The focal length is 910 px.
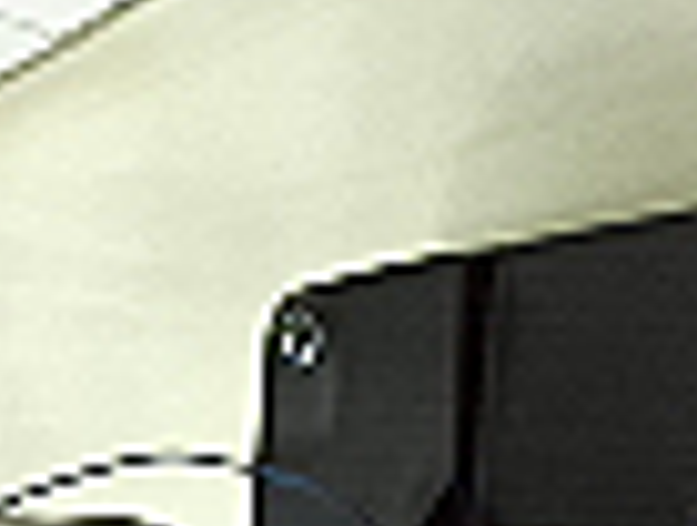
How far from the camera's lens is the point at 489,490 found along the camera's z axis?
2.322 feet

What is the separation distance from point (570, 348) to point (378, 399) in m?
0.168

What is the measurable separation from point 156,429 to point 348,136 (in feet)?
1.788

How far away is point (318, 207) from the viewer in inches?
48.31

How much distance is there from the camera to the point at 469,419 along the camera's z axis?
0.720 m

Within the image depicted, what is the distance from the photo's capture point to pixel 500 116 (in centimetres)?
105.4

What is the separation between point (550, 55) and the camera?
102.1cm

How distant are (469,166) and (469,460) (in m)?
0.451

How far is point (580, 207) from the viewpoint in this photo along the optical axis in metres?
0.970

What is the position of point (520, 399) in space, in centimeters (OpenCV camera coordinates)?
(13.6, 10.9, 71.8)

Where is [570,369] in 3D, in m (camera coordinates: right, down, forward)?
(0.171, 0.082, 0.698)

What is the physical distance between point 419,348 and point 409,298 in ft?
0.153

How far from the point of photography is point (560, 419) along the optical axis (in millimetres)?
687

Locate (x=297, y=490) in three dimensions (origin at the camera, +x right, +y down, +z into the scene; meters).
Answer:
(-0.044, 0.203, 0.802)

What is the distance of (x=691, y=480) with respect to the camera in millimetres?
591

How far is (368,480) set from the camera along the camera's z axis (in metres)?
0.754

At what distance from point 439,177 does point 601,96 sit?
21.4 cm

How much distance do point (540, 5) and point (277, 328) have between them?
48.1 centimetres
